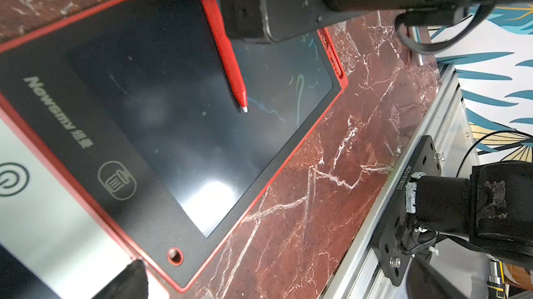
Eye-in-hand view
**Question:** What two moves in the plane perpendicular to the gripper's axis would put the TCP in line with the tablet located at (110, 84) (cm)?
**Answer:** left: 8.5 cm and up: 4.0 cm

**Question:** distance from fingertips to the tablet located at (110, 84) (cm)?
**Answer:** about 11.6 cm

